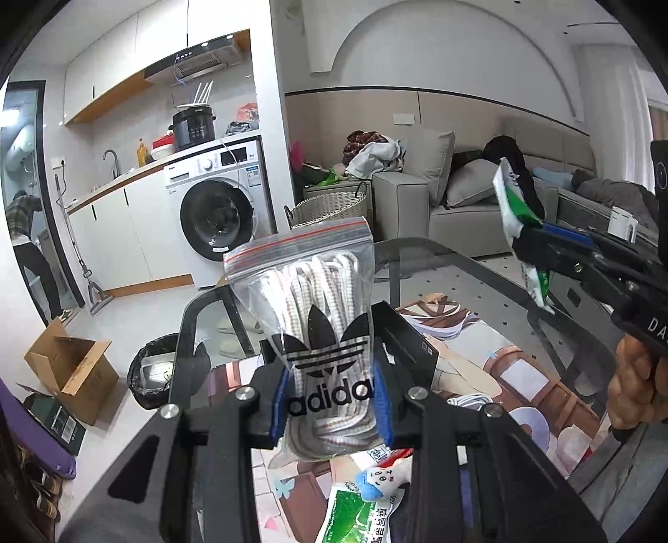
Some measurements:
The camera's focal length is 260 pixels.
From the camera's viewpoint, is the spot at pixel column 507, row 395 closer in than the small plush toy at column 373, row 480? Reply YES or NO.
NO

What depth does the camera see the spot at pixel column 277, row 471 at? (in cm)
21 cm

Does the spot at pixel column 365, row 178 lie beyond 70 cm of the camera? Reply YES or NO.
YES

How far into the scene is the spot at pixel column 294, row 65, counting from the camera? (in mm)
1407 mm

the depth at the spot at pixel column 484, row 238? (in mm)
1351 mm

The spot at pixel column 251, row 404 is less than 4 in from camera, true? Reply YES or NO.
YES

